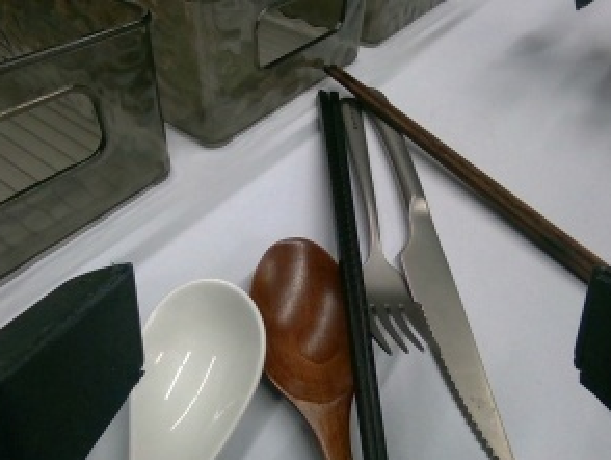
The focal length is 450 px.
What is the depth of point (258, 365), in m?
0.146
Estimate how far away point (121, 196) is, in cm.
20.6
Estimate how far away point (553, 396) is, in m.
0.167
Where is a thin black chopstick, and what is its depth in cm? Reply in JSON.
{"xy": [370, 427], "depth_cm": 14.4}
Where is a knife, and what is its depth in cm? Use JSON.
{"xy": [433, 290], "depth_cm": 19.2}
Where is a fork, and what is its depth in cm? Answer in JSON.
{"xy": [400, 317], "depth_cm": 18.2}
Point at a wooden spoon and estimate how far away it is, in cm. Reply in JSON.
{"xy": [294, 286], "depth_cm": 17.0}
